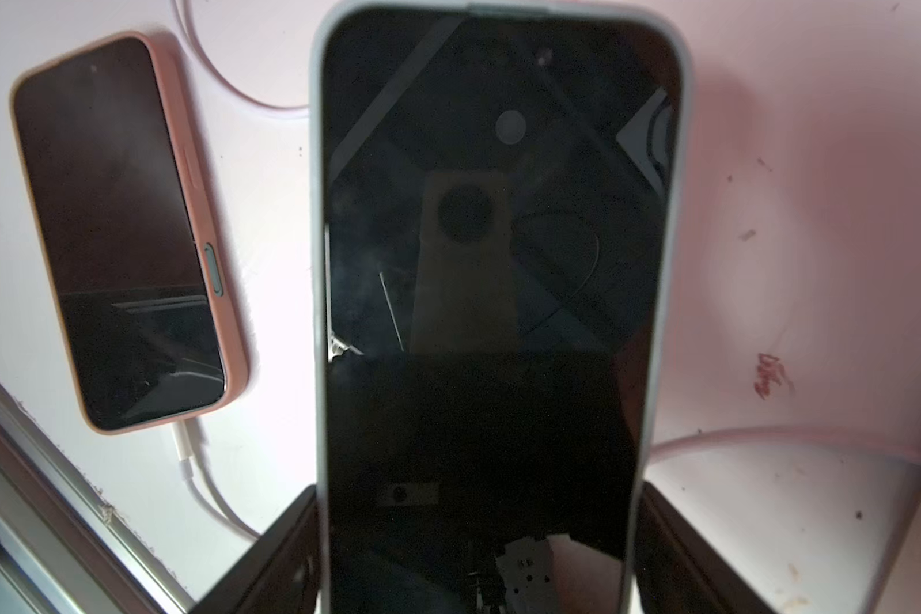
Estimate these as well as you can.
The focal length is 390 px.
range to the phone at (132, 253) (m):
0.159
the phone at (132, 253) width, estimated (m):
0.074
